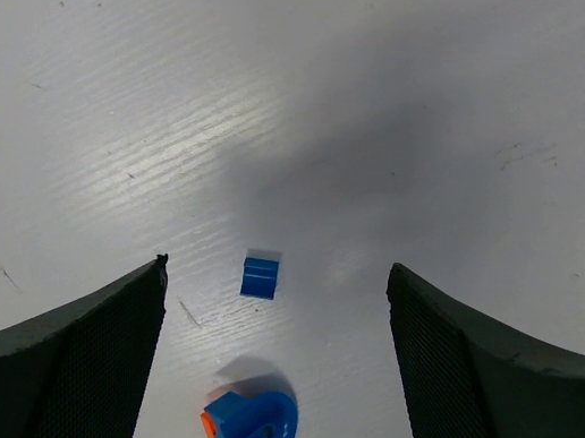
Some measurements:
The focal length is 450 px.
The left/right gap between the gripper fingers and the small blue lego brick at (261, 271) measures 9 millimeters to the left.
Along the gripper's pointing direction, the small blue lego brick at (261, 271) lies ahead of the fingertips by 30 millimeters.
